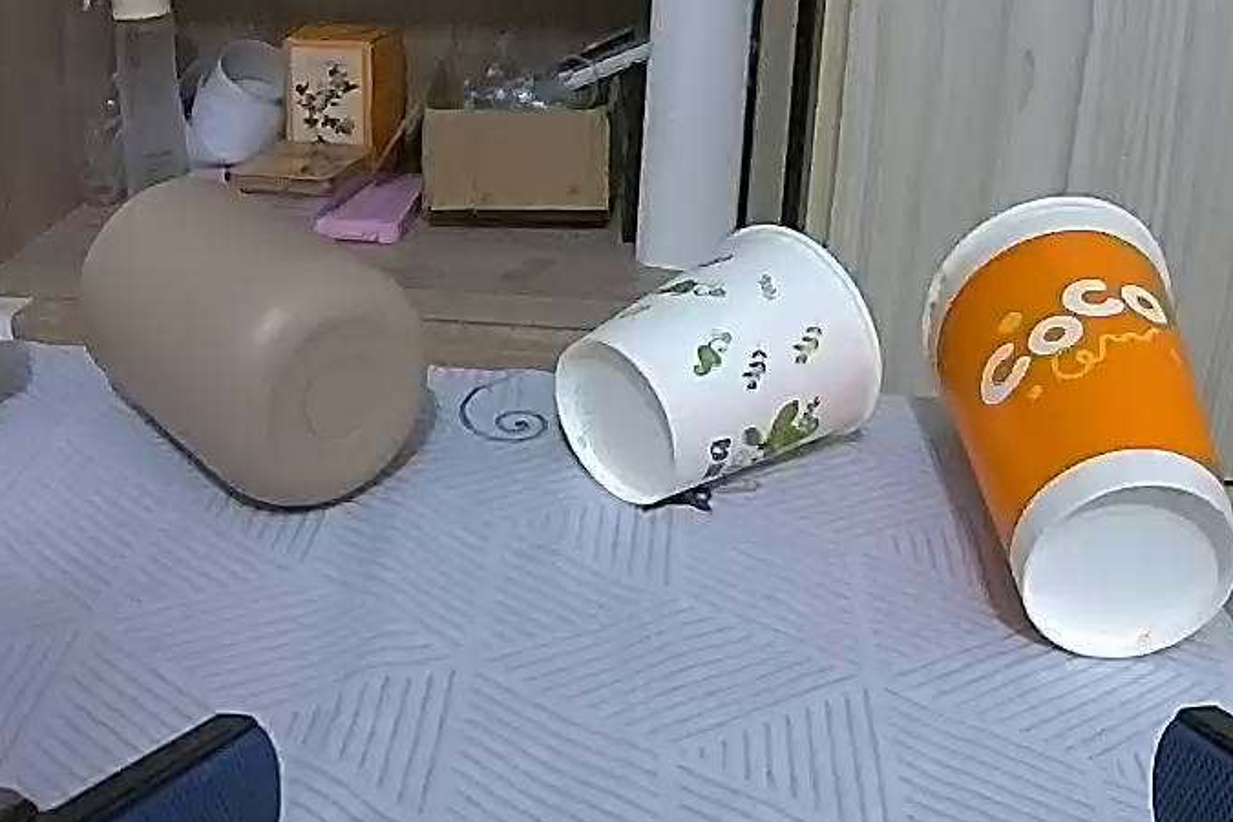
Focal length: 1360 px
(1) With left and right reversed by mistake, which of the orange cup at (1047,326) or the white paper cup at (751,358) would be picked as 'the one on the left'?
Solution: the orange cup
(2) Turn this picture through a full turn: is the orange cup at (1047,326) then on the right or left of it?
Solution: right
